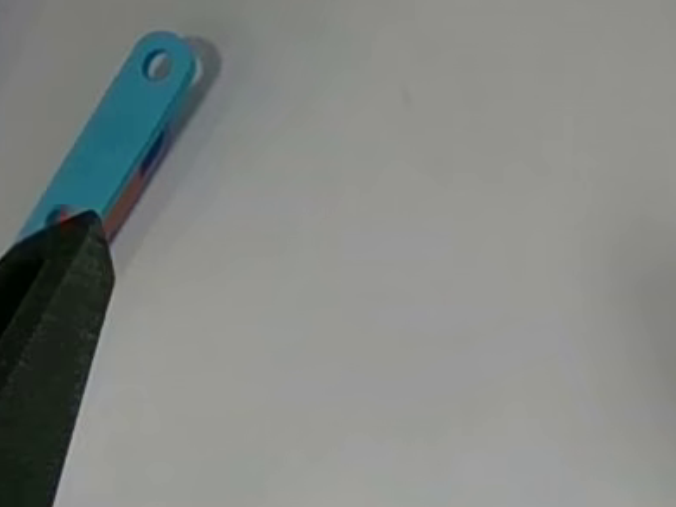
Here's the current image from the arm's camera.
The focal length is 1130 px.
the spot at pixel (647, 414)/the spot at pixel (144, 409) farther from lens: spot at pixel (144, 409)
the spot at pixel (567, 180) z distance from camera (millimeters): 276
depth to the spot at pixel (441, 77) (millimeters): 296
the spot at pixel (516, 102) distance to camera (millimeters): 287
